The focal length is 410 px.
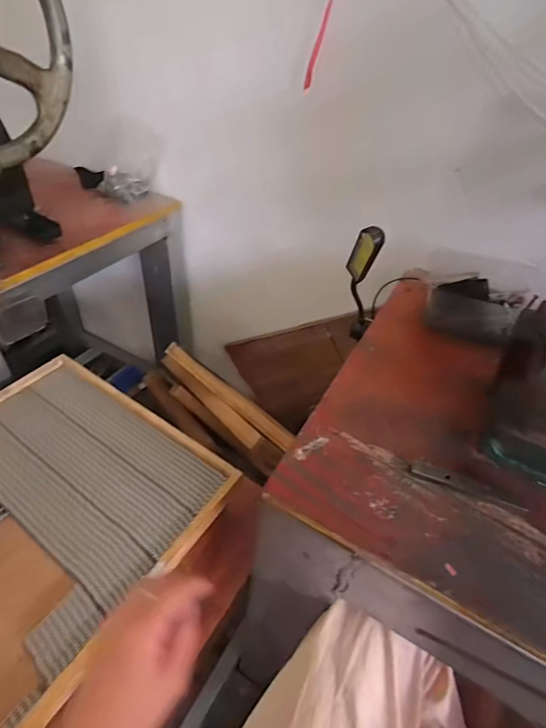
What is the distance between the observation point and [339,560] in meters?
0.375

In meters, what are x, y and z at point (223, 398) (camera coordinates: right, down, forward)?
(-0.092, 0.064, 0.750)

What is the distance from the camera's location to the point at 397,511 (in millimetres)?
369

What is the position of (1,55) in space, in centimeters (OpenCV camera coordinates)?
(-41.9, -47.5, 60.2)

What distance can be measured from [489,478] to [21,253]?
28.92 inches

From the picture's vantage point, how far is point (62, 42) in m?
0.668

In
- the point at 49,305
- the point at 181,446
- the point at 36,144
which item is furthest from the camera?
the point at 49,305

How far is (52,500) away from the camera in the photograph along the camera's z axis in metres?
0.522

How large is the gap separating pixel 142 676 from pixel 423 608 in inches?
8.91

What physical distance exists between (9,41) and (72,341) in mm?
875

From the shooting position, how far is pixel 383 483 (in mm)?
390

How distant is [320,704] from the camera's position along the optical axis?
1.264 ft

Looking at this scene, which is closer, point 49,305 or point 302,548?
point 302,548

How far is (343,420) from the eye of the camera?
1.513ft

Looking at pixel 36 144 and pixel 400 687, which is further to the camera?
pixel 36 144

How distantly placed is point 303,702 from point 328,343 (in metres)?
0.608

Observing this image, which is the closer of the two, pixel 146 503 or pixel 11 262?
pixel 146 503

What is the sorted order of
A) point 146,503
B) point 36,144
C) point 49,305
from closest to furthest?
point 146,503 < point 36,144 < point 49,305

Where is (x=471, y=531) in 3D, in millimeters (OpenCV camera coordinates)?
(172, 145, 361)

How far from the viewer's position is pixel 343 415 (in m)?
0.464

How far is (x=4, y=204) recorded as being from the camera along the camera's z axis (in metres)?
0.738

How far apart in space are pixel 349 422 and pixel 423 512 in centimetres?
12.1

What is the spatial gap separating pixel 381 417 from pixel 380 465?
0.229 ft
